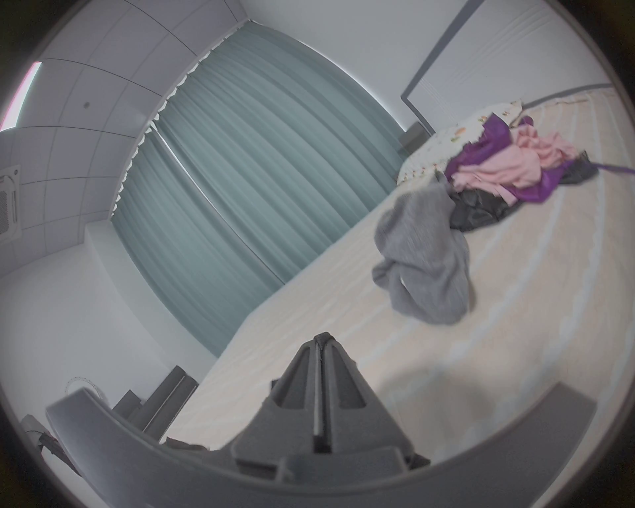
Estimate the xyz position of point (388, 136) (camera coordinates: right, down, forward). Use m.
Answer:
(0.597, -0.991, 1.199)

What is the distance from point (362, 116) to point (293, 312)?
60.89 inches

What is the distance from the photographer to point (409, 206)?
23.0 cm

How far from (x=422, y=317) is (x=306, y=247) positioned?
4.304 feet

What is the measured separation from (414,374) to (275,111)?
1763 millimetres

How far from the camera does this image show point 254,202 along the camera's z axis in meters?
1.40

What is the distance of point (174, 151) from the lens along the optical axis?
1300 millimetres

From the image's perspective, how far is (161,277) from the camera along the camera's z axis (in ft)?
5.62

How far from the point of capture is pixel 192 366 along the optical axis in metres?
1.63

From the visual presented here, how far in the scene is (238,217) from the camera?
1444 mm

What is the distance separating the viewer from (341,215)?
138.5 centimetres

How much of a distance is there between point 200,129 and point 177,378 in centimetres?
273.6

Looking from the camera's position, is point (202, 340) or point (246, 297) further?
point (202, 340)

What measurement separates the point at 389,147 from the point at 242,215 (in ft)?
4.59

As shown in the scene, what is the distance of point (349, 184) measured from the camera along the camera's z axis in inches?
51.84

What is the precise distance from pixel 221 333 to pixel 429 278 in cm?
231.9

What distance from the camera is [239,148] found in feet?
4.20

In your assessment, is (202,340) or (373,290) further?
(202,340)

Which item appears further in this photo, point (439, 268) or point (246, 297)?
point (246, 297)

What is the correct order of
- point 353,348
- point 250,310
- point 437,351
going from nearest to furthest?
point 437,351 < point 353,348 < point 250,310

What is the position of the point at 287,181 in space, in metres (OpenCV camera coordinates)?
(-0.245, -0.598, 1.340)

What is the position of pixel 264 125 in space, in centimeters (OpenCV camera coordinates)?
(-45.3, -109.8, 121.9)

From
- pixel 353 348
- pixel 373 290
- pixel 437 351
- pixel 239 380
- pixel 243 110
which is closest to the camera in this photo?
pixel 437 351
